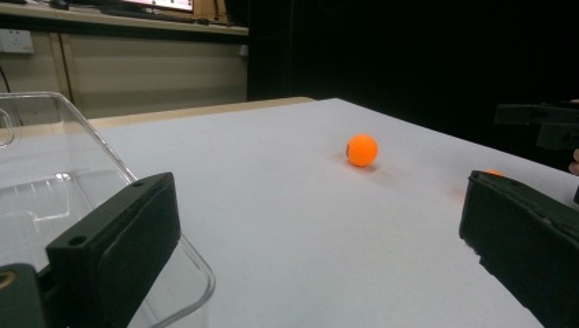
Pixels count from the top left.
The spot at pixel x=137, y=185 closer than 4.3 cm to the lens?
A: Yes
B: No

B

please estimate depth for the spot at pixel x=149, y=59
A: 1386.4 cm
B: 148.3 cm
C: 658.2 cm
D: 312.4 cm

B

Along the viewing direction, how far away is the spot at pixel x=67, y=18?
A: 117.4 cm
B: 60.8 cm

A

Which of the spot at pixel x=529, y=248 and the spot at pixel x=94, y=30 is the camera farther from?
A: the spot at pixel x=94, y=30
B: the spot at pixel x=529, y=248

A

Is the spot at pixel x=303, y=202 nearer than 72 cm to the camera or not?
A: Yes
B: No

A

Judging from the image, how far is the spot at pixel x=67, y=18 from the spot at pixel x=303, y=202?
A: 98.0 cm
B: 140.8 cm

B

